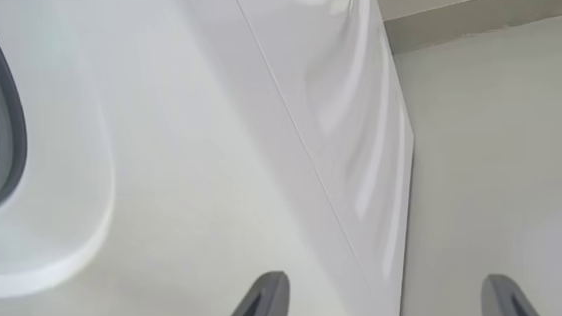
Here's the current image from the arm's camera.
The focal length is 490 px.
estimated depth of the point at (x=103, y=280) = 393mm.
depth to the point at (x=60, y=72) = 292mm.
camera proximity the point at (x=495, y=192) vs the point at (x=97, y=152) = The point at (x=97, y=152).
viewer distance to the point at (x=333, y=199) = 355mm.
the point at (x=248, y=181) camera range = 279mm.
